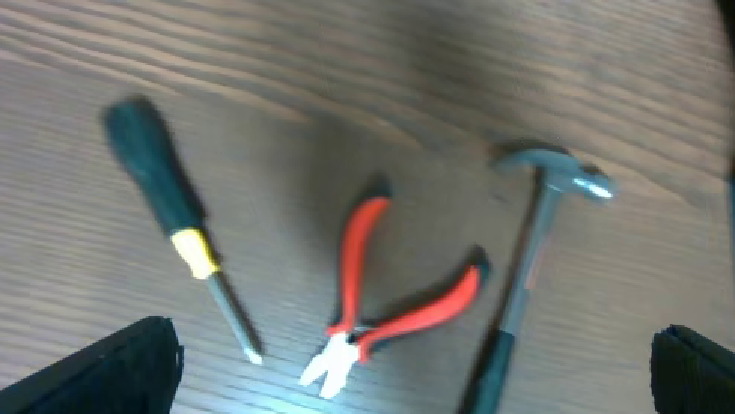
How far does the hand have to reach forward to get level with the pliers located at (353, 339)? Looks like 0.113 metres.
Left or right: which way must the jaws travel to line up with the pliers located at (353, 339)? It's left for the pliers located at (353, 339).
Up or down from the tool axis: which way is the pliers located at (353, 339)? It's down in the gripper's frame.
